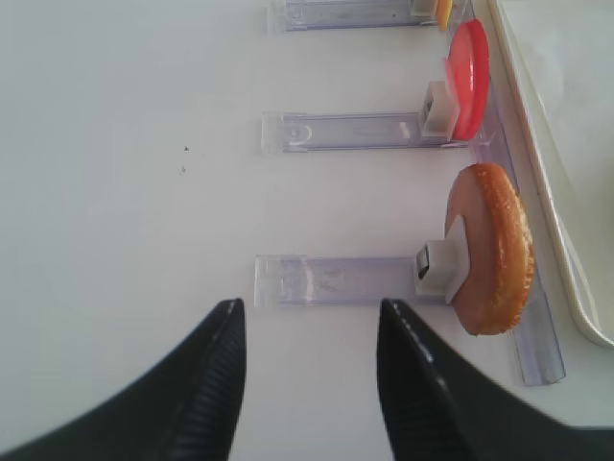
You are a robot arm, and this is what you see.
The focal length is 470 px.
| distance from camera to the spot at (543,171) | 34.0 cm |
| the spot at (134,173) depth (from camera) | 37.4 cm |
| deeper of the spot at (221,298) and the spot at (166,66) | The spot at (166,66) |
